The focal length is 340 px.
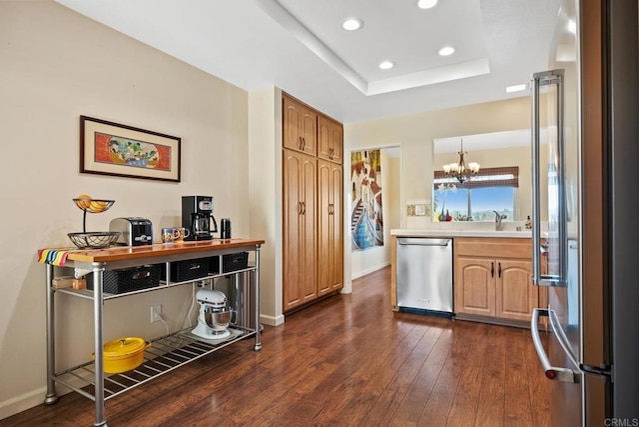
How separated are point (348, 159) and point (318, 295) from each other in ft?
6.34

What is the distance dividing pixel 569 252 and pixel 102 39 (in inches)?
113

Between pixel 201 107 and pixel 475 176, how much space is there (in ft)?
10.1

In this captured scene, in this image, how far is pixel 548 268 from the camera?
1324 mm

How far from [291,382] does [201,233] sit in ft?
4.29

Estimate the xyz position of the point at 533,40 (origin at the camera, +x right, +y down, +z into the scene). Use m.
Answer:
(1.60, -1.29, 2.53)

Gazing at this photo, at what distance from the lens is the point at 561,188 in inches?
43.2

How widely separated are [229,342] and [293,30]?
2.35 m

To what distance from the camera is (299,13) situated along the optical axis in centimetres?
243

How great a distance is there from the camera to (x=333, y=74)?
10.2 feet

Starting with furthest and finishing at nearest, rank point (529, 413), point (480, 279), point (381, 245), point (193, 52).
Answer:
point (381, 245)
point (480, 279)
point (193, 52)
point (529, 413)

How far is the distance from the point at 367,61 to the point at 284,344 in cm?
265

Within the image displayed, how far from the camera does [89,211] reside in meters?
2.08

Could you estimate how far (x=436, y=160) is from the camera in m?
4.21

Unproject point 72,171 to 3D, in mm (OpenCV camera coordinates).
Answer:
(-1565, -266, 2148)

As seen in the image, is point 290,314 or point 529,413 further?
point 290,314

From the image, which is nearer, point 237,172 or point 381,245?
point 237,172

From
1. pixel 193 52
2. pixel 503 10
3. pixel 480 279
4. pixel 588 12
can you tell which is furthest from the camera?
pixel 480 279

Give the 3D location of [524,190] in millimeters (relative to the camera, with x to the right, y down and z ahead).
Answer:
(2264, -253, 3744)

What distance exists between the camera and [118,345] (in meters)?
2.14

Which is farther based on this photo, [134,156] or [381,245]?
[381,245]

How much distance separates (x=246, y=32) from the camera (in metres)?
2.41

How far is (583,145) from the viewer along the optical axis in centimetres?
86
